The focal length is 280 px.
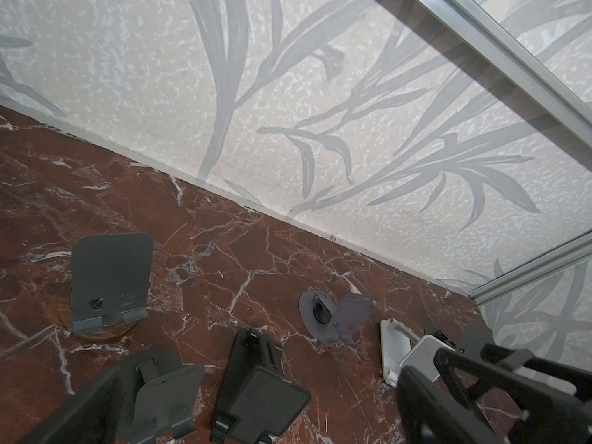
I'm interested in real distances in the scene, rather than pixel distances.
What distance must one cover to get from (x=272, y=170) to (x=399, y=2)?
290 millimetres

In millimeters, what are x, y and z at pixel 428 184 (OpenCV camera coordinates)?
(255, -69, 588)

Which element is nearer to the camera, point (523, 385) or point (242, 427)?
point (523, 385)

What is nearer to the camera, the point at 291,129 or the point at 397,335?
the point at 291,129

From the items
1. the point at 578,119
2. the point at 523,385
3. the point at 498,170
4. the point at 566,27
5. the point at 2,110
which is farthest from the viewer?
the point at 498,170

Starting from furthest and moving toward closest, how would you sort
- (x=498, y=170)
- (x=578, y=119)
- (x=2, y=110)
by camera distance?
(x=498, y=170) → (x=578, y=119) → (x=2, y=110)

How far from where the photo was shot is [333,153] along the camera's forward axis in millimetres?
521

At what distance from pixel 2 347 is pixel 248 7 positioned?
0.453 metres

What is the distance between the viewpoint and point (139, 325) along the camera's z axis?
31.0cm

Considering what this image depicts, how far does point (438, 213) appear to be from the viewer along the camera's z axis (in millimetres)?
644

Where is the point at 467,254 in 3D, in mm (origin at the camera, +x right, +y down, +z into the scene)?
(417, 74, 746)

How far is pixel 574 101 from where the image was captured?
44.1cm

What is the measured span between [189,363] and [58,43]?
45.2 centimetres

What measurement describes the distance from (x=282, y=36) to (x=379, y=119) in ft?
0.659

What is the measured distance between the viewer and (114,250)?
0.770 feet

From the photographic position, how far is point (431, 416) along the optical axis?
81 millimetres

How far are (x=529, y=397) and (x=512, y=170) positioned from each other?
19.87 inches

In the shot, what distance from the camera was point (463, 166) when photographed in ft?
1.844

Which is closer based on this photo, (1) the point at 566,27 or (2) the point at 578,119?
(1) the point at 566,27

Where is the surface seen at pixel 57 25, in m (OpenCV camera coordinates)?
(-0.326, -0.252, 0.342)

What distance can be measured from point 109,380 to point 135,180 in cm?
41.4

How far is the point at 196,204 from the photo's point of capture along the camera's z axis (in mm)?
468

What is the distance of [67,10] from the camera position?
334 millimetres
